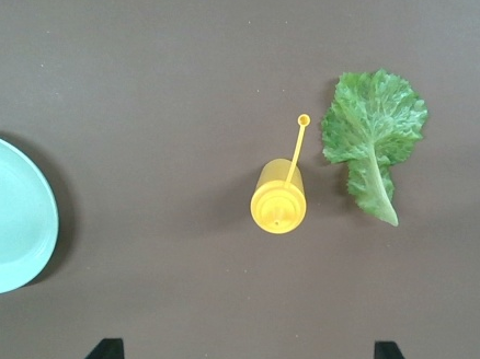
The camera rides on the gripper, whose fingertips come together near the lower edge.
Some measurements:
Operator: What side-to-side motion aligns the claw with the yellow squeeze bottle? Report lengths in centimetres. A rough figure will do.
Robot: 1cm right
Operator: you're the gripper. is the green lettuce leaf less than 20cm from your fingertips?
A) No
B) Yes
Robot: A) No
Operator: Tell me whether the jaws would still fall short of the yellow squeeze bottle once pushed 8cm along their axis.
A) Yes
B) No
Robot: A) Yes
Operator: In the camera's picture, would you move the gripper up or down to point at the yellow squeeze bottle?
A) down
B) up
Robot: B) up
